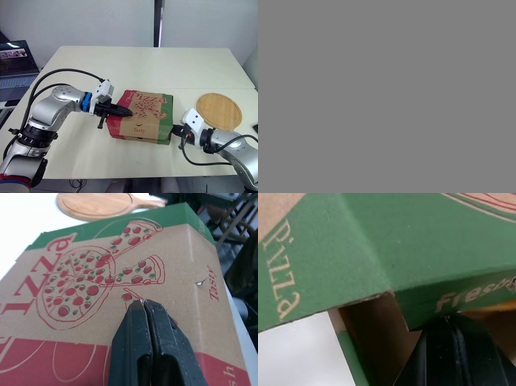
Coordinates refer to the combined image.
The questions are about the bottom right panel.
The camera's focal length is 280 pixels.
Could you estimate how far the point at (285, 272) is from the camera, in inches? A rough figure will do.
About 3 inches.
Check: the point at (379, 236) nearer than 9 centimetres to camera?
Yes.
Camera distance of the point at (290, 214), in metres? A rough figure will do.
About 0.08 metres.
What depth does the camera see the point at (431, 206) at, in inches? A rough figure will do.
About 3 inches.
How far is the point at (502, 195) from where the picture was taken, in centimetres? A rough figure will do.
About 10 centimetres.
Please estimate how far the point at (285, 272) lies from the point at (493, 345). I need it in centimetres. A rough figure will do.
About 6 centimetres.
